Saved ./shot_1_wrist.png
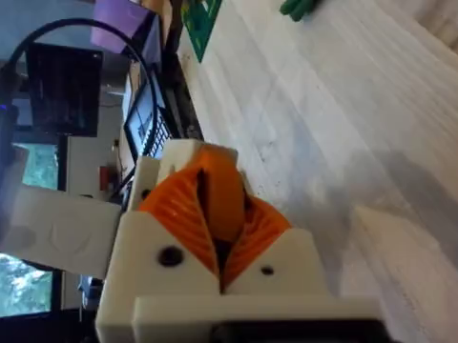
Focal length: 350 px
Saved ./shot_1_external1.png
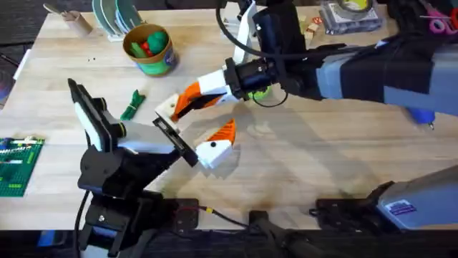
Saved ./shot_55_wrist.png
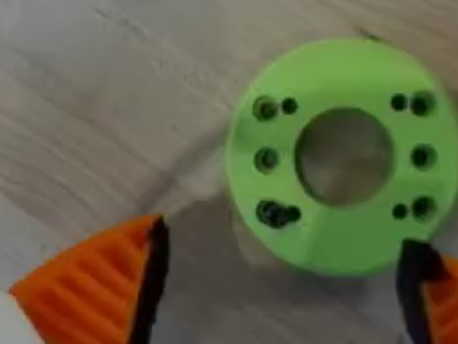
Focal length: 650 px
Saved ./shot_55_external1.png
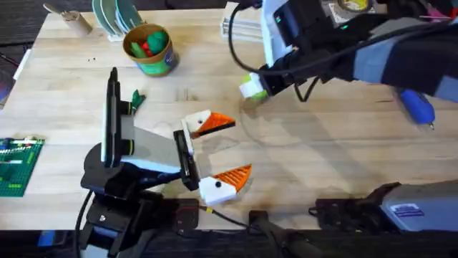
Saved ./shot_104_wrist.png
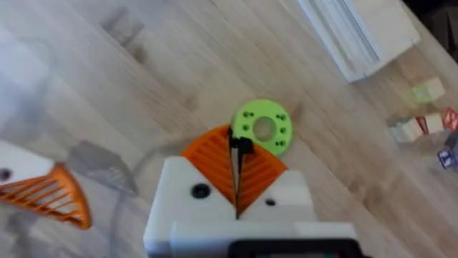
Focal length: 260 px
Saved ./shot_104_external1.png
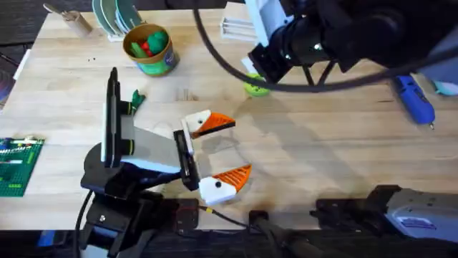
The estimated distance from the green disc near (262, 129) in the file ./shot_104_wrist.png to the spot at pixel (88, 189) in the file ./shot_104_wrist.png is 259 millimeters.
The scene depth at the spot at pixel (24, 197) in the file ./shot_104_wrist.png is 198 millimeters.
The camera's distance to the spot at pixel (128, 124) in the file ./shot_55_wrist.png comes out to 269 millimeters.
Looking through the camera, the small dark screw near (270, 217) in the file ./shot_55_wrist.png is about 247 millimeters away.
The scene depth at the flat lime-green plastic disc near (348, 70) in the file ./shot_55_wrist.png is 238 millimeters.
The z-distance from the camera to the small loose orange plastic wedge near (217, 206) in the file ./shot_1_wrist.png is 177 millimeters.
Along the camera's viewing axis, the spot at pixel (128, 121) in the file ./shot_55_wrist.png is 269 millimeters out.
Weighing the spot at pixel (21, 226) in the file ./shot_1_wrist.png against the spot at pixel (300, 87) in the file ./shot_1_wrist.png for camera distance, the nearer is the spot at pixel (21, 226) in the file ./shot_1_wrist.png.
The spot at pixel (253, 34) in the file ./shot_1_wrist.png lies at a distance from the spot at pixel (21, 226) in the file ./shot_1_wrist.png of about 373 millimeters.
